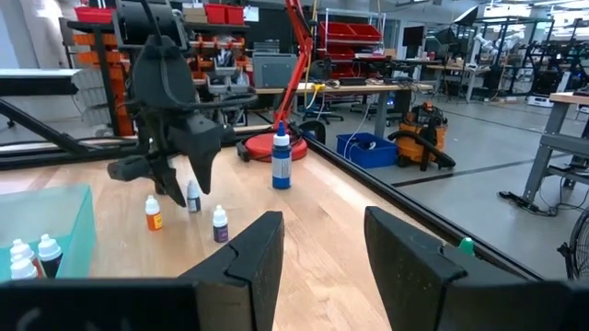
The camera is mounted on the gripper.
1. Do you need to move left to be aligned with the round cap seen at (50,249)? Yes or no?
Yes.
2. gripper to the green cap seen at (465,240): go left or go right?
Right.
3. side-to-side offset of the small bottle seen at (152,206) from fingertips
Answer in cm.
Left 20.5 cm.
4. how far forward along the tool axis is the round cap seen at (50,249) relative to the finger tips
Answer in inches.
6.3 in.
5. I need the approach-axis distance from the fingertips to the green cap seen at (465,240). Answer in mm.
76 mm.
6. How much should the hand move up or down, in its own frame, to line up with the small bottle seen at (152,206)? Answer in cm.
Down 13.5 cm.
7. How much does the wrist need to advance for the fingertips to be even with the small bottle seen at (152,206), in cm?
25.9 cm.
